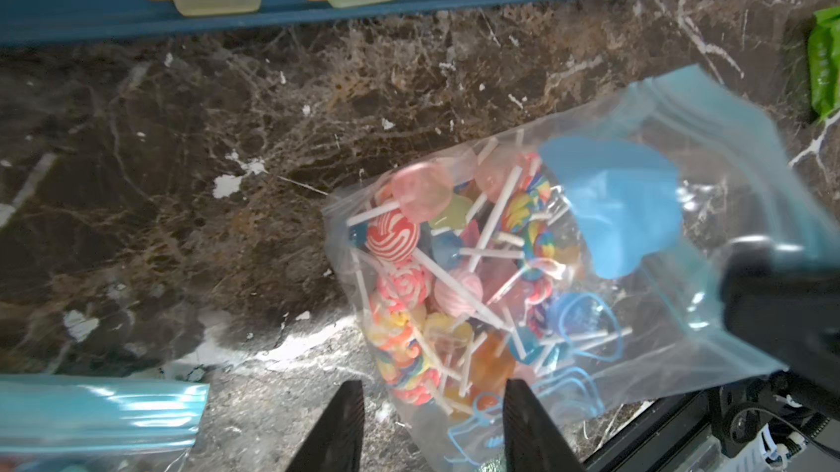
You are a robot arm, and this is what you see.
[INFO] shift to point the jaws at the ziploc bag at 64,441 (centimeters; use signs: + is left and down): +11.7, +2.1
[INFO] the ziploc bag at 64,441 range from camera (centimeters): 10.6
